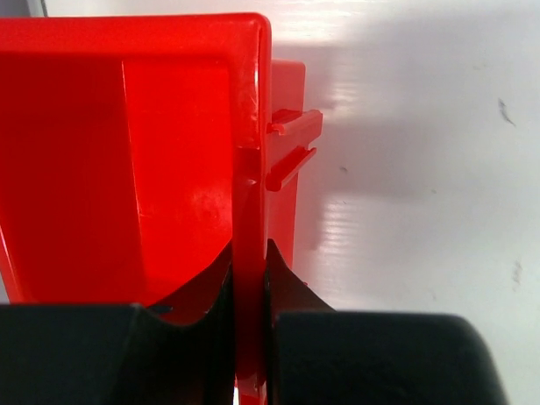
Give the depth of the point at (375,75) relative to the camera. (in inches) The z-distance from the camera to the point at (375,75) is 7 inches.
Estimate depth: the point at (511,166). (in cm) The range from the camera to the point at (511,166) is 17 centimeters.
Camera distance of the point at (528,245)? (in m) The z-distance from the camera to the point at (528,245) is 0.18 meters.
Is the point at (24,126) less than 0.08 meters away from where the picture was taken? Nope.
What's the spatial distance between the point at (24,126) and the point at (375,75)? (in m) The distance from the point at (24,126) to the point at (375,75) is 0.16 meters.
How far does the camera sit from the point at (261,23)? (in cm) The point at (261,23) sits 8 centimeters from the camera.
